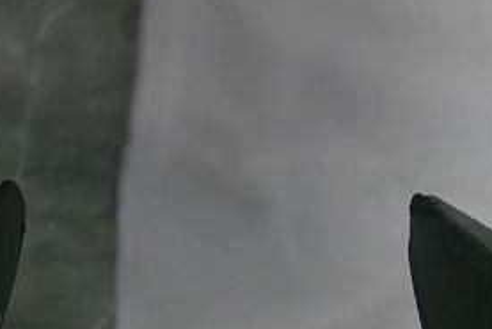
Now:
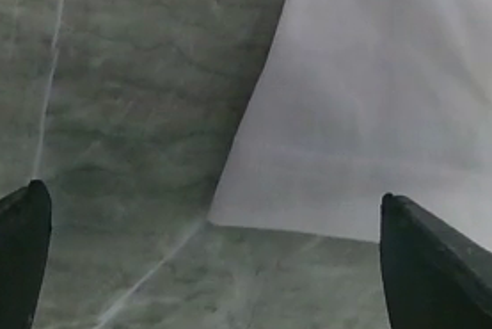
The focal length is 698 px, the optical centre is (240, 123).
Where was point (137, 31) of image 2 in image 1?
[82, 136]
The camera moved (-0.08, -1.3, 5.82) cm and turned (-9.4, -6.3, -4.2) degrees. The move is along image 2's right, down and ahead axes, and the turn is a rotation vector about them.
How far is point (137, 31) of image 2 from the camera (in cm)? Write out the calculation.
Match in image 1: (82, 136)
Lens distortion: small
With the camera's turn undone = (82, 136) rotated by (9.4, 6.3, 4.2) degrees = (163, 13)
Shift in x = 163 - 137 = 26 px
Pixels from centre = 163 - 240 = -77 px
Depth = (focal length * move right - pixels from centre * move ahead) / shift = (698 * (-0.08) - (-77) * 5.82) / 26 = (-55.84 - (-448.14)) / 26 = 392.3 / 26 = 15.1 cm
